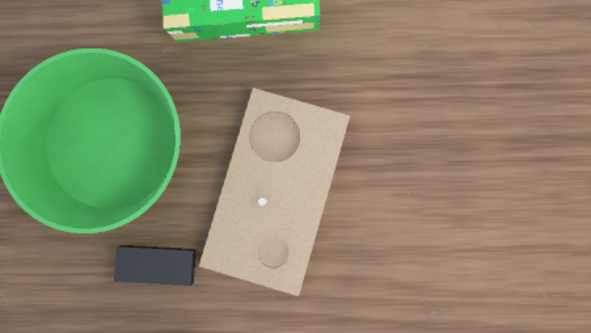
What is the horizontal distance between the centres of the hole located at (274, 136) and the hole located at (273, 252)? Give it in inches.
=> 3.8 inches
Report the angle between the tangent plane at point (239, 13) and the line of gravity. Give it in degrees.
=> 89°
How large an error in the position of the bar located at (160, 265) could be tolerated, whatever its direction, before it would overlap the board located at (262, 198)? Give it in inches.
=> 0.2 inches
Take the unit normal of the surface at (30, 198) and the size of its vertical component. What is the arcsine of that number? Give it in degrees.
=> 14°
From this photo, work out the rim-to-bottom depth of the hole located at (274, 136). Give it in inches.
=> 0.3 inches
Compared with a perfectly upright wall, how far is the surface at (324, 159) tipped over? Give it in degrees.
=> 90°
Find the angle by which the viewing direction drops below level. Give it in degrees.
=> 89°
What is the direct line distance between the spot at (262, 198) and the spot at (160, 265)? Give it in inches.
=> 4.1 inches
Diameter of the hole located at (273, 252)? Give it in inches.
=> 1.0 inches
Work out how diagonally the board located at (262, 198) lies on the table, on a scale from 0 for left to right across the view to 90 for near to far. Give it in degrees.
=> 74°
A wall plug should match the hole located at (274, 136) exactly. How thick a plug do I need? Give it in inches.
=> 1.7 inches
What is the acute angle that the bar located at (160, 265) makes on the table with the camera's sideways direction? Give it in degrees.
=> 3°
